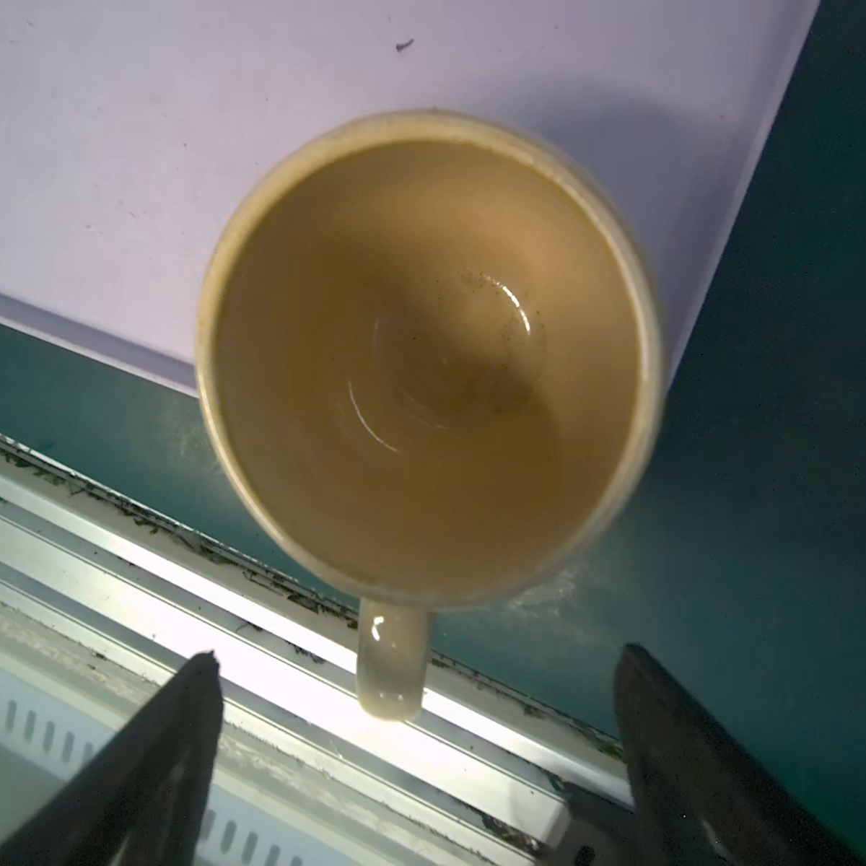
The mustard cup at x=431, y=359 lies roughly 9 cm from the fingertips.
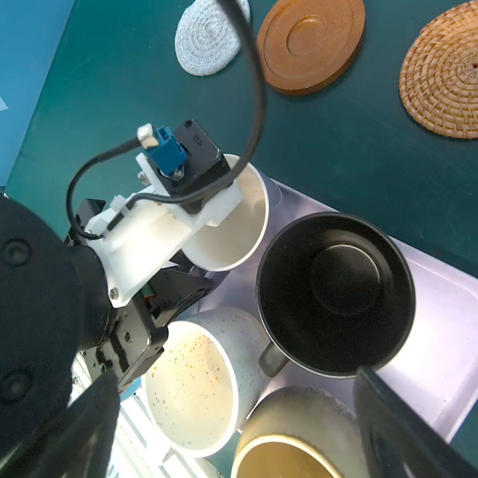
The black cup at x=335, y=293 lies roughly 18 cm from the fingertips.
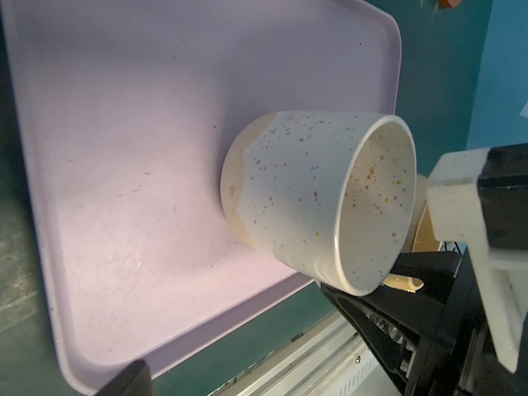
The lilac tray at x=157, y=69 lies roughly 14 cm from the fingertips.
